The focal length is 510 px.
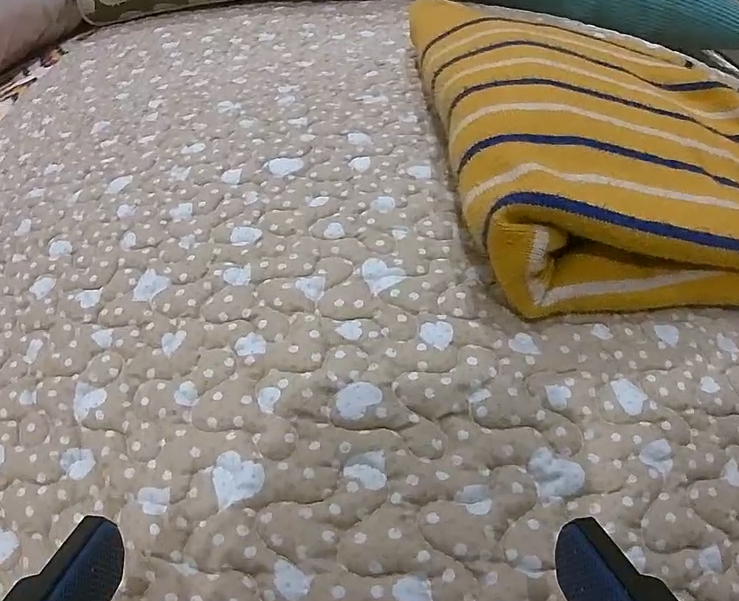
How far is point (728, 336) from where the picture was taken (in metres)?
0.183

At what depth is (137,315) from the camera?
18.6 centimetres

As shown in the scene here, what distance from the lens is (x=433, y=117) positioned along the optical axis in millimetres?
304

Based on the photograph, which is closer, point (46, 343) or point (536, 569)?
point (536, 569)

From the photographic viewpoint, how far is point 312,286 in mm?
196

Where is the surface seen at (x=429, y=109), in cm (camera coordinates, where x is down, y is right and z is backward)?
(-12.3, 3.9, -31.3)

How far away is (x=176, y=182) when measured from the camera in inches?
10.01

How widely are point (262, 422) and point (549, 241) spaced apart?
0.112 m

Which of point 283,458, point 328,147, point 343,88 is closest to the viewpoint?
point 283,458

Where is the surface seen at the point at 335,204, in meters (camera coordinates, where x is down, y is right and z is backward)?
(-0.045, -0.015, -0.236)

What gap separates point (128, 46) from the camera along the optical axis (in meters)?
0.455

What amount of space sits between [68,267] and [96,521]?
151mm

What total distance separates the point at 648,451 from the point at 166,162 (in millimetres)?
272

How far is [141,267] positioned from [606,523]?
0.670ft

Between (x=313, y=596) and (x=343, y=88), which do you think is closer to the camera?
(x=313, y=596)

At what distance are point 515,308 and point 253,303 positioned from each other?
9.9 centimetres

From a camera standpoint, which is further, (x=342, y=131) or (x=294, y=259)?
(x=342, y=131)

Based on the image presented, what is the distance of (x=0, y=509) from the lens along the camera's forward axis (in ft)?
0.408

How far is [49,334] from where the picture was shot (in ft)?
0.591

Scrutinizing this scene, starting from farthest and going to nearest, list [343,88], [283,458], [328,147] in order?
[343,88] > [328,147] > [283,458]

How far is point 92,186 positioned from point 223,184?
0.083 metres

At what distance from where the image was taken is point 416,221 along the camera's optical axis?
229 mm

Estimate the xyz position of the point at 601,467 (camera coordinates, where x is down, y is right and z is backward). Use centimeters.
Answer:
(5.0, 7.4, -14.3)
